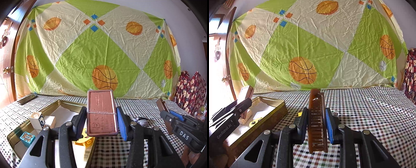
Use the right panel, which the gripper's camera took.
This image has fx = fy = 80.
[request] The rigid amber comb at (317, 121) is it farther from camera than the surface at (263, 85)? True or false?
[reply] false
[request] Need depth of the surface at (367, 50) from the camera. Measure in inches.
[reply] I'd say 14 inches.
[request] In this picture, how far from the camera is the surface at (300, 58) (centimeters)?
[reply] 43 centimeters or so.
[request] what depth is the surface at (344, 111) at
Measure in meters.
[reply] Somewhere near 0.27 meters.
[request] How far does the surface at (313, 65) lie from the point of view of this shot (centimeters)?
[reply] Looks like 44 centimeters.
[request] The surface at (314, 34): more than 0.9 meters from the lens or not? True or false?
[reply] false
